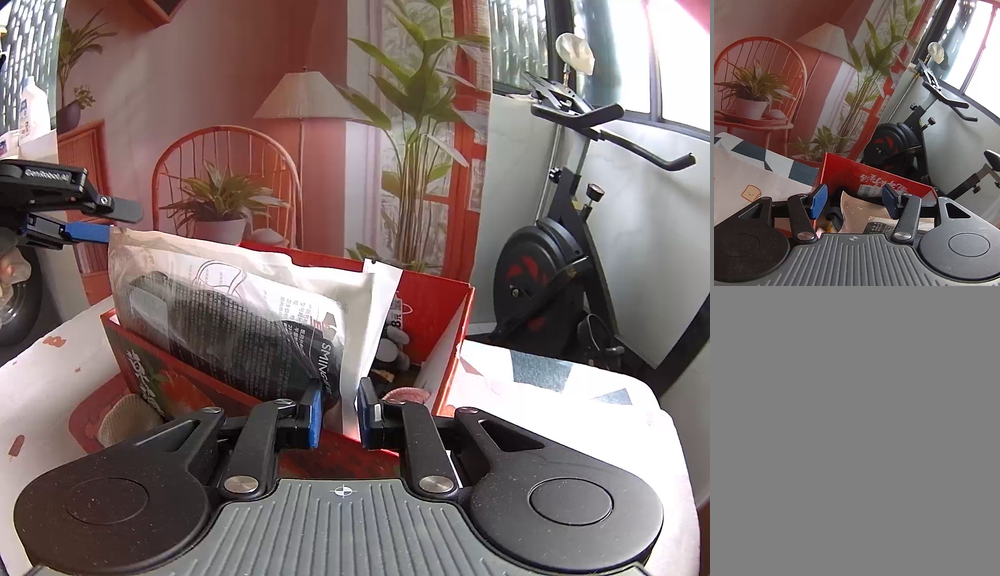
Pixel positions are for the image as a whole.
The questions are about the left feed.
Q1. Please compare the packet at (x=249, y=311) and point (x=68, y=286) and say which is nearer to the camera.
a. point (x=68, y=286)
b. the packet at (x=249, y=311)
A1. b.

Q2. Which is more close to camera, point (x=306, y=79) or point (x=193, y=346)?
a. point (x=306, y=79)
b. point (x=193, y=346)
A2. b.

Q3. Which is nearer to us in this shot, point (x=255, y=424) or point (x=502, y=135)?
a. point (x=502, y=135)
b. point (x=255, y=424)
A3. b.

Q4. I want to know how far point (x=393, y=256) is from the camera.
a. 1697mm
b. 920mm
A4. b.

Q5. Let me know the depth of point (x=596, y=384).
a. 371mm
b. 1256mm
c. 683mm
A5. a.

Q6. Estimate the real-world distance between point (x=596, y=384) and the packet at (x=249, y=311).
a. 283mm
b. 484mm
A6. b.

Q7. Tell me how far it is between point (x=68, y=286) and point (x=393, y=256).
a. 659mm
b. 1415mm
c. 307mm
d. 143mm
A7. b.

